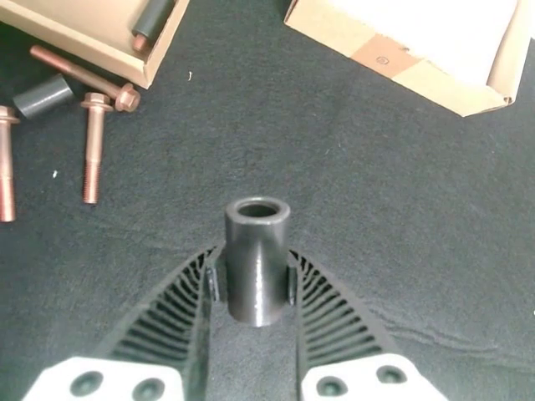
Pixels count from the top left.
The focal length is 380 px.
**I want to know how far the spare sleeve is from the camera. Measure in cm. Roughly is fine. Answer in a sentence.**
From the lens, the spare sleeve is about 24 centimetres away.

**If you measured the spare sleeve with a tape, what would you get along its longest side? Measure in cm. Roughly is fine. Answer in a sentence.**
In the real world, the longest dimension of the spare sleeve is about 3 centimetres.

